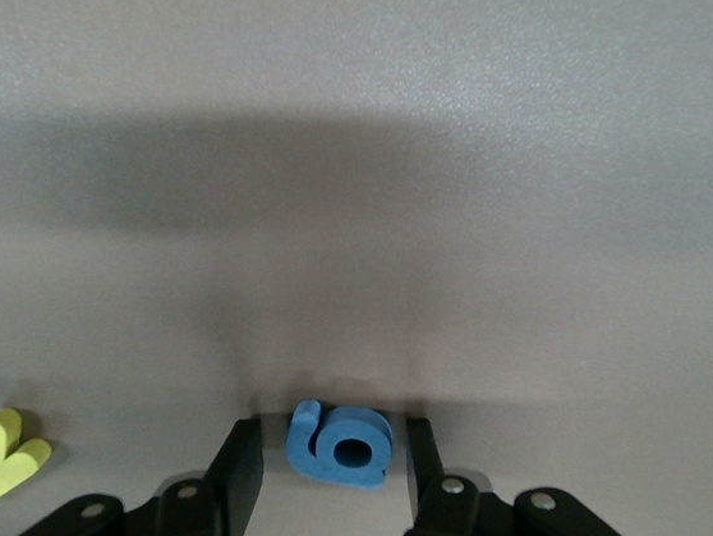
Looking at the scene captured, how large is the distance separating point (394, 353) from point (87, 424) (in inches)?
3.93

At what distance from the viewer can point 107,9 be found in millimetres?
125

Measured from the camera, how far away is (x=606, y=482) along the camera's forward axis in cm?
15.9

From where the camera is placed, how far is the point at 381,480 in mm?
152

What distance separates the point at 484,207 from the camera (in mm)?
137

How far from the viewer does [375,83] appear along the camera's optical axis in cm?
12.9

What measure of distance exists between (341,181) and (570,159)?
0.205ft

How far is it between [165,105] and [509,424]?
13.7 cm

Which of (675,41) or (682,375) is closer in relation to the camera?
(675,41)

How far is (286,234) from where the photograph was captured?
0.459ft

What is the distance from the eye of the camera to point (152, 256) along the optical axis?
0.467 feet

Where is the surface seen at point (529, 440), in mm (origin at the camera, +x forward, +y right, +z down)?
(156, 55, 55)

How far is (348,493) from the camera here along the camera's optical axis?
0.16 m

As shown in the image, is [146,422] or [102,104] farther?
[146,422]

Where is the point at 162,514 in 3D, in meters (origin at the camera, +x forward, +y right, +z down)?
(0.107, -0.042, 0.053)

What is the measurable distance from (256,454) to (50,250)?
0.278ft

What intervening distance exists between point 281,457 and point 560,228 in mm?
111

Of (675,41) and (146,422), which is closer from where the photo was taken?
(675,41)

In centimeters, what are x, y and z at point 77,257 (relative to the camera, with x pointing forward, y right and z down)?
(14.3, -8.0, -0.3)

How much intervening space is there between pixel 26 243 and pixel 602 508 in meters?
0.20

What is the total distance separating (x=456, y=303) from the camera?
14.4 cm
